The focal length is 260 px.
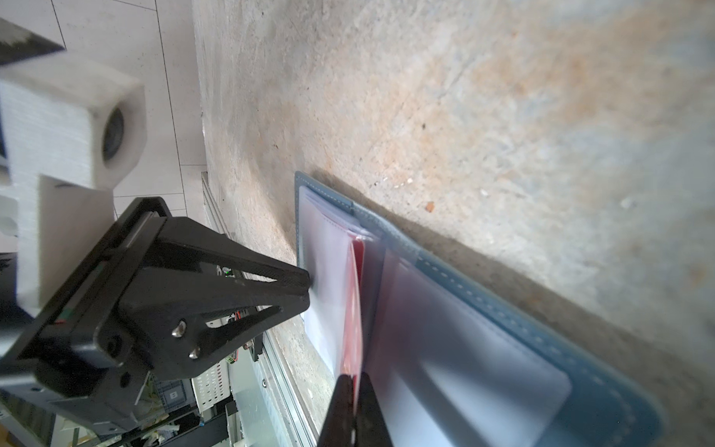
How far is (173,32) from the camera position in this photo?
443 millimetres

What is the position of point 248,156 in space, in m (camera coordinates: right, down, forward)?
(-0.110, -0.062, 0.261)

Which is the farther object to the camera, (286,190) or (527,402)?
(286,190)

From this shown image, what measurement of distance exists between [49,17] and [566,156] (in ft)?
2.059

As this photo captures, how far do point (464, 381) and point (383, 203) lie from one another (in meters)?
0.065

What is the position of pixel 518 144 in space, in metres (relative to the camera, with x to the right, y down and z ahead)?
(0.040, -0.018, 0.067)

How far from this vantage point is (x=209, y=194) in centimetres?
50.9

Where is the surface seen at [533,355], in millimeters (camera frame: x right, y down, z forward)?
(43, 30, 63)

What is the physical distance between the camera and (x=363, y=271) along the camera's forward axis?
0.112 metres

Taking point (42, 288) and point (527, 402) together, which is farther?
point (42, 288)

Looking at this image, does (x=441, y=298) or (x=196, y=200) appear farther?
(x=196, y=200)

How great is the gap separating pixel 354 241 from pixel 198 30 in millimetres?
437

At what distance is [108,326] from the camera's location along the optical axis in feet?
0.299

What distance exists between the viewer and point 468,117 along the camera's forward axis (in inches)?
3.01

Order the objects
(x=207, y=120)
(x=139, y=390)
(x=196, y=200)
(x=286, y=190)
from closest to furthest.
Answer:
1. (x=139, y=390)
2. (x=286, y=190)
3. (x=207, y=120)
4. (x=196, y=200)

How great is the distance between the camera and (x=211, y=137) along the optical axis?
1.351 feet

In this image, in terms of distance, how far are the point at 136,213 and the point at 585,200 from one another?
19.1 cm

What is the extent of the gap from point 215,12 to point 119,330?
31.7cm

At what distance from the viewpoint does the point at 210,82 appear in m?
0.366

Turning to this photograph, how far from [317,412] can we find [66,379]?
0.163 metres

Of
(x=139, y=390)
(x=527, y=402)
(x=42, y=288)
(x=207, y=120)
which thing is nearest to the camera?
(x=527, y=402)

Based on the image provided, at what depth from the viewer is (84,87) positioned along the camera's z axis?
0.239 ft

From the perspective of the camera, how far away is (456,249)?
0.084 meters
